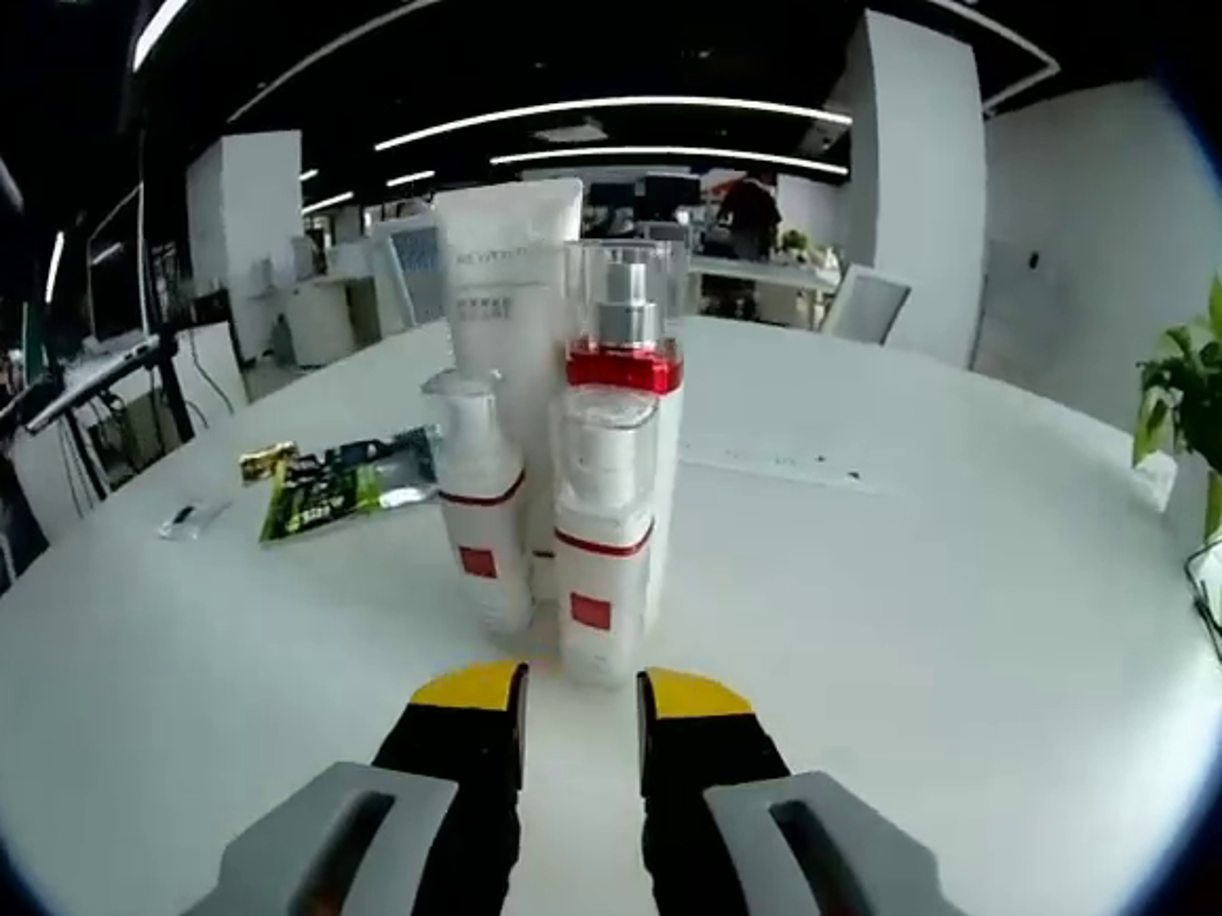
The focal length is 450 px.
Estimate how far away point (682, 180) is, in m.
3.895
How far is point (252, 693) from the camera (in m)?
0.152
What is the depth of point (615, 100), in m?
3.551
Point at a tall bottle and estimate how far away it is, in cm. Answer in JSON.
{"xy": [480, 467], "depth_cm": 15.1}
